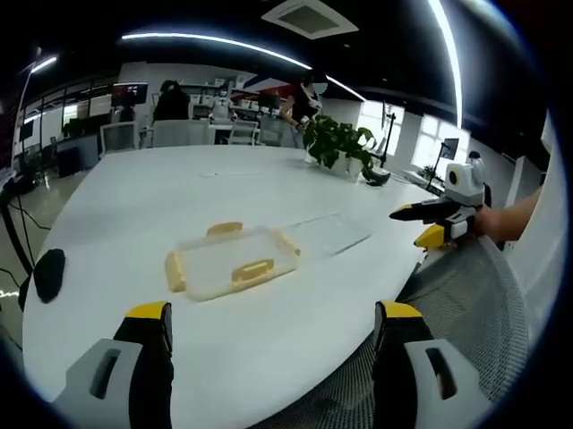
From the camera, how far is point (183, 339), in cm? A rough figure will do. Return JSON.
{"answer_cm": 14}
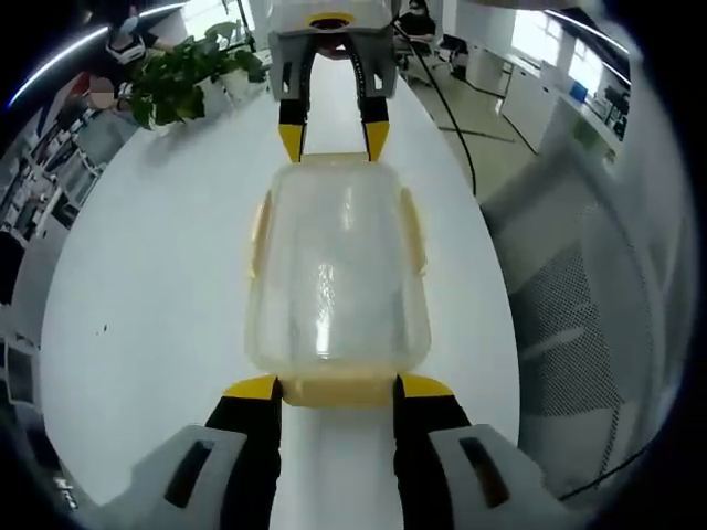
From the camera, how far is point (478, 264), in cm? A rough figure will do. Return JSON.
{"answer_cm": 24}
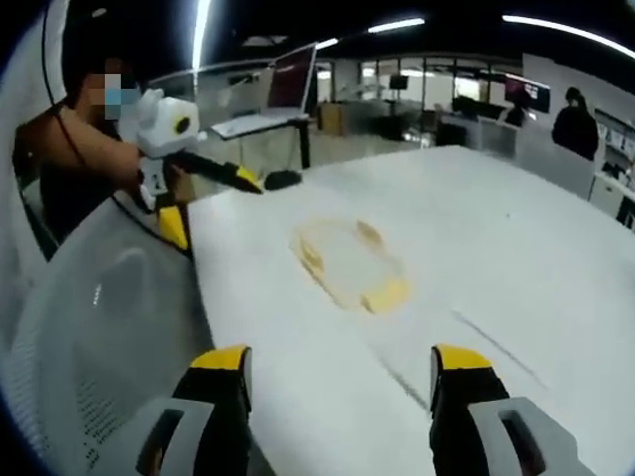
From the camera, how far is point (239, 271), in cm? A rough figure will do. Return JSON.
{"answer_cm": 33}
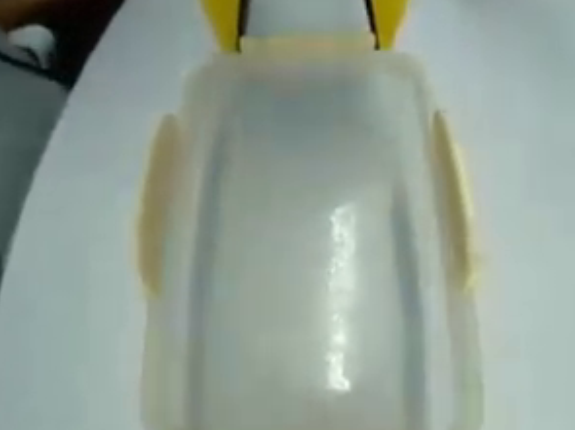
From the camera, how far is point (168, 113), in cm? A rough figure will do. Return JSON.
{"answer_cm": 27}
